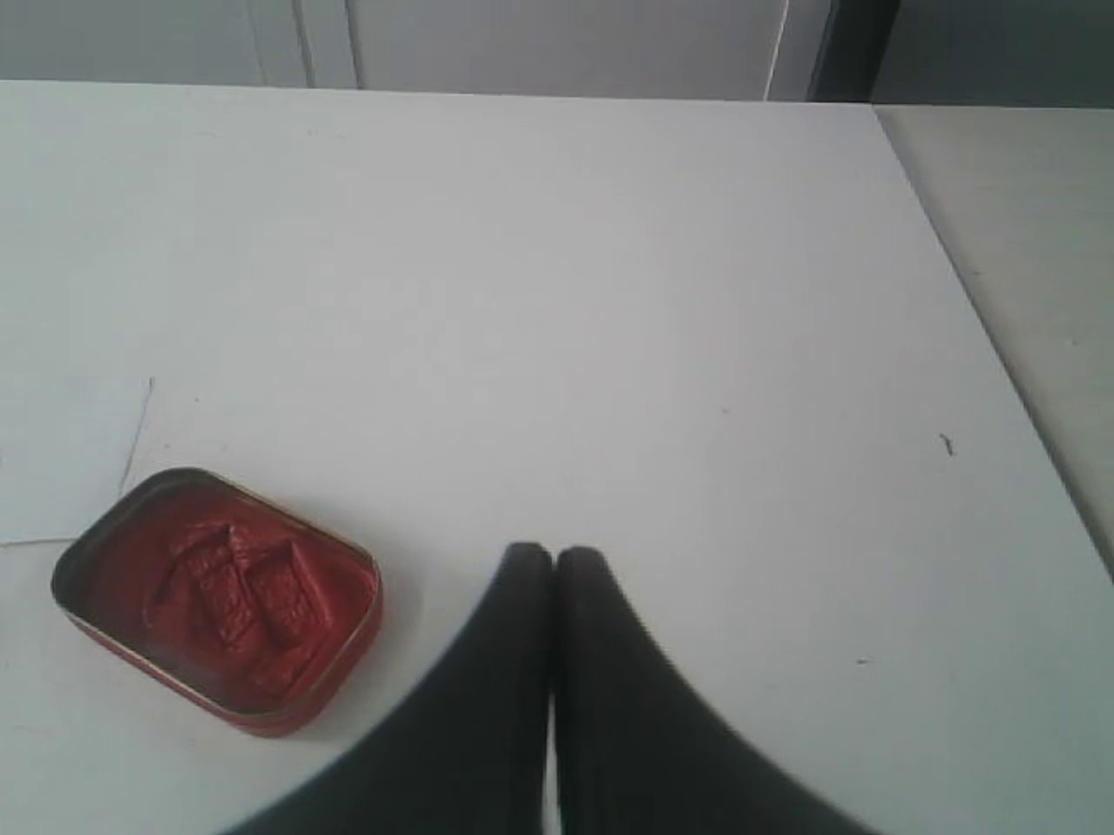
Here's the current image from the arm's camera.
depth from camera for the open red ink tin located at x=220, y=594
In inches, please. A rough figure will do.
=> ~15 in.
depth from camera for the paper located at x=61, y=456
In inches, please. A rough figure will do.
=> ~17 in.
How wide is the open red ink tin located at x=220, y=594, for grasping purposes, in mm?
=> ~86 mm.
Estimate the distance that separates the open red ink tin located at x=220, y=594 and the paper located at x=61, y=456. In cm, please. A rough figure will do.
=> ~14 cm.
